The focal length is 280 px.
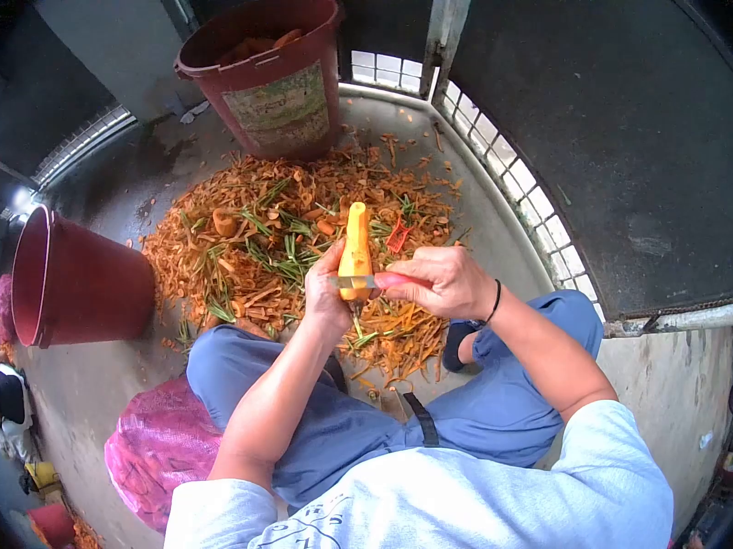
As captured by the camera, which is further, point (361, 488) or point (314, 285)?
point (314, 285)

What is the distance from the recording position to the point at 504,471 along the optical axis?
22.7cm

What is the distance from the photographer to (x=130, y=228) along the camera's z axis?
0.90 meters

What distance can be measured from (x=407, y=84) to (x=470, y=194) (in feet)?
1.65

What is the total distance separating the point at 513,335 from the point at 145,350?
115.6 centimetres

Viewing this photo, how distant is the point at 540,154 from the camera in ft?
1.99

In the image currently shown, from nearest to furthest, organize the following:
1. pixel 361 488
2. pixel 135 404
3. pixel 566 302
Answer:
pixel 361 488, pixel 566 302, pixel 135 404

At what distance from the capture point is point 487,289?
0.32 meters

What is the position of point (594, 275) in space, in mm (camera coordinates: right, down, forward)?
(633, -2, 595)

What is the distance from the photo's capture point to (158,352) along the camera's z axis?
0.81 m

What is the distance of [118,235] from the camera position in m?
0.90

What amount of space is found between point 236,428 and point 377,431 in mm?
235

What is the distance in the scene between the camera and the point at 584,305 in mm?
346

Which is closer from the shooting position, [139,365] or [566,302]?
[566,302]

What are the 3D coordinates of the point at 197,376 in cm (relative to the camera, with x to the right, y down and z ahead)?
(-25.7, 15.4, 35.2)

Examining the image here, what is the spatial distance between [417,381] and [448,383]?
4.23 inches

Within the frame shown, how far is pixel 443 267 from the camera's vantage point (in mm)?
304

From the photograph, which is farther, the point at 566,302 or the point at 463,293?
the point at 566,302

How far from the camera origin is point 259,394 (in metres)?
0.32

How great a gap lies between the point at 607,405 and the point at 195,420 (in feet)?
3.15

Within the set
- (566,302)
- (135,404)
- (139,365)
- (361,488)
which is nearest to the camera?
(361,488)

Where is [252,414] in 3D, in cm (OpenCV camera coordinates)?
(-14.3, 17.7, 30.3)

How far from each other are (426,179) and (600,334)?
2.442ft
